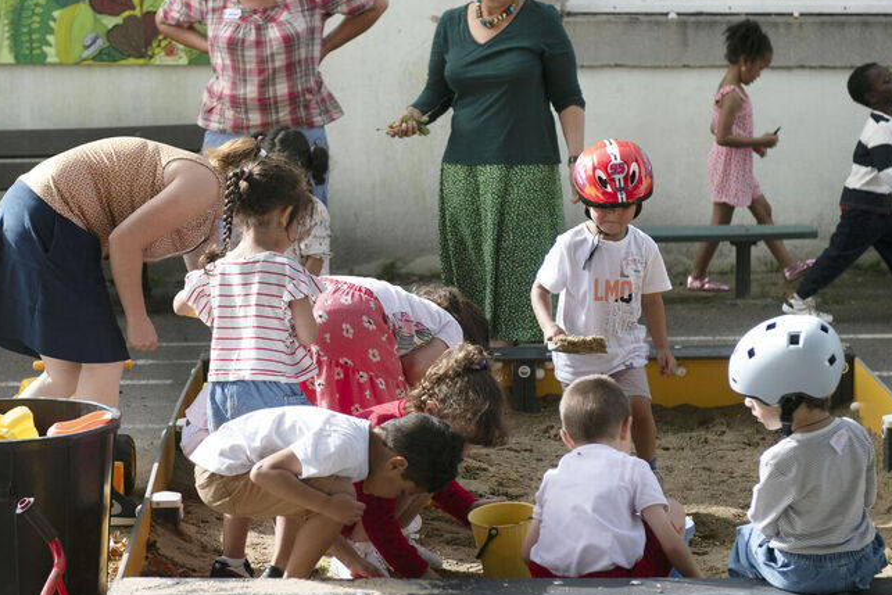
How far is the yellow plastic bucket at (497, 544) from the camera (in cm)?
436.3
